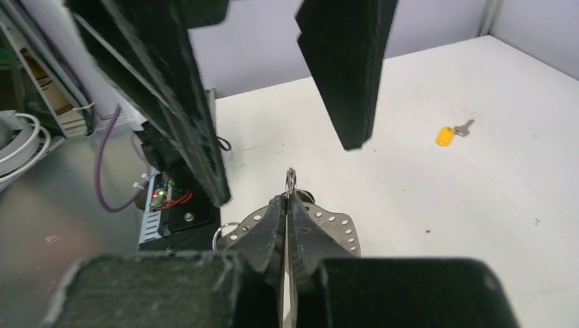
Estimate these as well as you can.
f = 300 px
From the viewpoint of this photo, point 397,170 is 47.0 cm away.
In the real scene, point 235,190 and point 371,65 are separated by 40.1 cm, point to point.
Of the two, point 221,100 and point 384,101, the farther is point 221,100.
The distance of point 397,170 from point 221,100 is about 43.1 cm.
